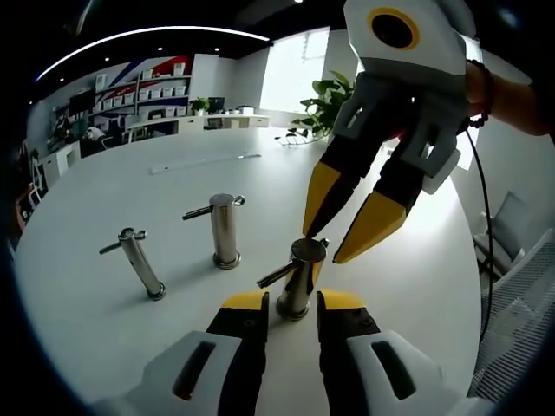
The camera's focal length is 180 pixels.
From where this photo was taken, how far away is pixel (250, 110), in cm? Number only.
354.3
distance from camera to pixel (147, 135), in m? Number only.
3.212
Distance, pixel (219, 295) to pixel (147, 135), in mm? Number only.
4960
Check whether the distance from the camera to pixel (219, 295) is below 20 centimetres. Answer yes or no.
yes
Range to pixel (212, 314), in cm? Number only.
11.3
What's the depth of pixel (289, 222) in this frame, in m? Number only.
0.233
